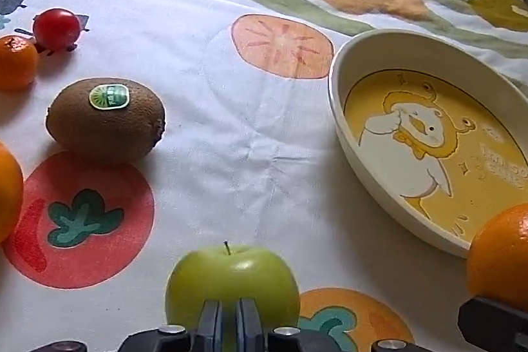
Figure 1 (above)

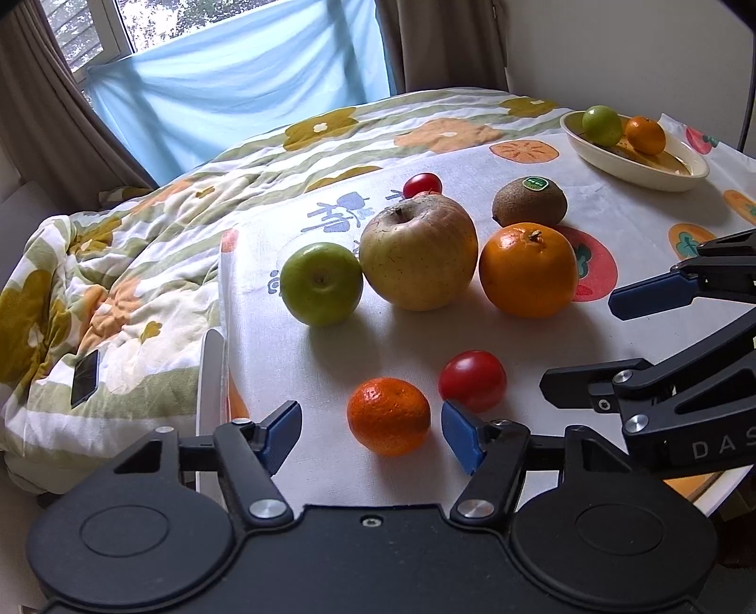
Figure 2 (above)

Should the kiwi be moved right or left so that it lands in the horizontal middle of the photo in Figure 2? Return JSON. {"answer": "left"}
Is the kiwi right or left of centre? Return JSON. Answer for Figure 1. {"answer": "left"}
